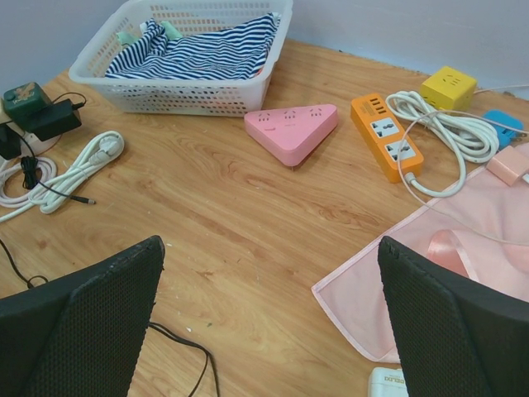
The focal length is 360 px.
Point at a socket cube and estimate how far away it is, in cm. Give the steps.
Position in the image: (446, 90)
Endpoints: (425, 80), (470, 99)
Span in pixels = √((470 - 425)² + (99 - 80)²) = 49 px
Real span ≈ 7.4 cm
Distance = focal length × real span / span in pixels = 360 × 7.4 / 49 = 54.4 cm
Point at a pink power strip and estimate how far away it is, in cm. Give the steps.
Position in the image: (288, 130)
Endpoints: (255, 140), (329, 133)
Span in pixels = √((329 - 255)² + (140 - 133)²) = 74 px
Real span ≈ 11.7 cm
Distance = focal length × real span / span in pixels = 360 × 11.7 / 74 = 56.9 cm
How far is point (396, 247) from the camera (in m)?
0.126
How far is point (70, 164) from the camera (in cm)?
61.1
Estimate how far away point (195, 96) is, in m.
0.573
